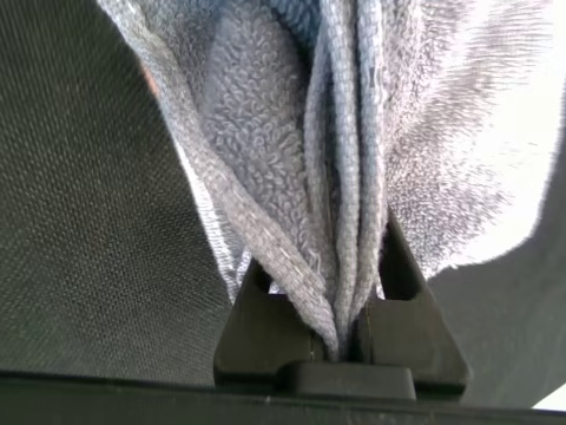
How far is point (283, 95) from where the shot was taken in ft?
0.341

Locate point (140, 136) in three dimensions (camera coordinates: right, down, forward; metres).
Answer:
(-0.043, -0.023, 0.116)

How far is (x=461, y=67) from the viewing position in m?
0.153

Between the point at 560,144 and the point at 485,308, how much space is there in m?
0.107

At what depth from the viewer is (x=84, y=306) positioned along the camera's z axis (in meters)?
0.126

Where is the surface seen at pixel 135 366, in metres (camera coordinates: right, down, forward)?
(-0.055, 0.058, 0.142)

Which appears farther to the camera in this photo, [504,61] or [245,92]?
[504,61]

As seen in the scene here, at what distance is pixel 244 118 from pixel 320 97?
0.021 meters

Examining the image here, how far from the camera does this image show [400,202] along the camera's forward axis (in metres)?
0.159

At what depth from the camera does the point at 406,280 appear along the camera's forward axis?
9.5 cm

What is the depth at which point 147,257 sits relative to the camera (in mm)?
130

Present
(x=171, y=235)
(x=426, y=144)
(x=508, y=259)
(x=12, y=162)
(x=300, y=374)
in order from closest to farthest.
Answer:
(x=300, y=374) → (x=12, y=162) → (x=171, y=235) → (x=426, y=144) → (x=508, y=259)

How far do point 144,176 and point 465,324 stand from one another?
8.29 inches

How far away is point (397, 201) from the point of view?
0.519 ft

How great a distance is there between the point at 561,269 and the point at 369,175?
0.826ft

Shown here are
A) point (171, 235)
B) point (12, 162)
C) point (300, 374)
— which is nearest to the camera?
point (300, 374)

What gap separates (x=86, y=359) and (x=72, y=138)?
77 millimetres

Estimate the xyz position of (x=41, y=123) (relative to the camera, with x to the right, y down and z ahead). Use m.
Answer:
(-0.066, -0.024, 0.104)

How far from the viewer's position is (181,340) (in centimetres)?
14.7

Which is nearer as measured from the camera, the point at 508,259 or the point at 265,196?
the point at 265,196

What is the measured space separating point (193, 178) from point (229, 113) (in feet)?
0.110

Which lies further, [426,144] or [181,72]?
[426,144]

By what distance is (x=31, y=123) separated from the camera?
0.336 feet
